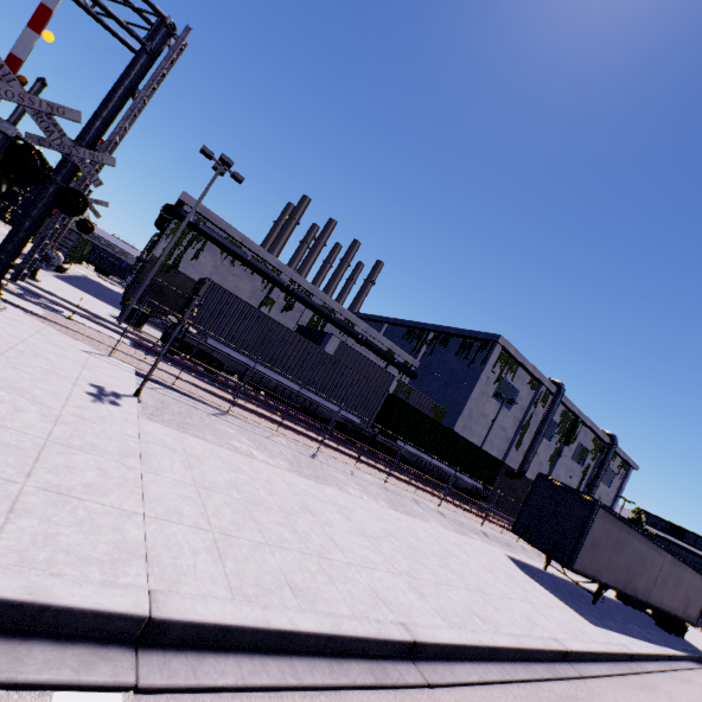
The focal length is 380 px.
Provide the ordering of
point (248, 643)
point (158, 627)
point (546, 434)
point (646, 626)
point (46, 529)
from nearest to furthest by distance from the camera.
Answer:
point (158, 627), point (46, 529), point (248, 643), point (646, 626), point (546, 434)

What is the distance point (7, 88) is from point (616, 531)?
23.3m

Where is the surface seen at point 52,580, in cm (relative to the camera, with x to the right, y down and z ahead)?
(-235, 181, 297)

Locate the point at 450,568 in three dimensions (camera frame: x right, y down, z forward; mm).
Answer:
(2445, 5386, 9413)

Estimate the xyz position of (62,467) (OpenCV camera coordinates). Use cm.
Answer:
(-348, 141, 455)

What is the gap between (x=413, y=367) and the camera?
155 feet

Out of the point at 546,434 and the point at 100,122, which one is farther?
the point at 546,434

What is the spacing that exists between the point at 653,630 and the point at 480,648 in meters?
19.3

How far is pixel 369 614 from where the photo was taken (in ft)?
16.9

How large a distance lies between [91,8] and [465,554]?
1849 cm

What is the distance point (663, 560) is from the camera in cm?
1812

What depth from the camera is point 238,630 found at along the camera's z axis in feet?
11.9

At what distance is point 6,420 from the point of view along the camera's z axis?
4.88m

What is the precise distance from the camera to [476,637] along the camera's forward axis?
628 cm

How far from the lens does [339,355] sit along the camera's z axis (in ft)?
107

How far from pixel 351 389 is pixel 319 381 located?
2.21m

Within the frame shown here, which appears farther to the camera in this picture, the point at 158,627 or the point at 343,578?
the point at 343,578

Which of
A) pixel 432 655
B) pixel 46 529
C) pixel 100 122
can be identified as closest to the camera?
pixel 46 529

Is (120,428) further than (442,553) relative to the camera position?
No

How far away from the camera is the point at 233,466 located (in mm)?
7904

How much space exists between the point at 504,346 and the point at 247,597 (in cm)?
3892

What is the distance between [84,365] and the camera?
9.08 m

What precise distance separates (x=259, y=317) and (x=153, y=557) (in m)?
15.7
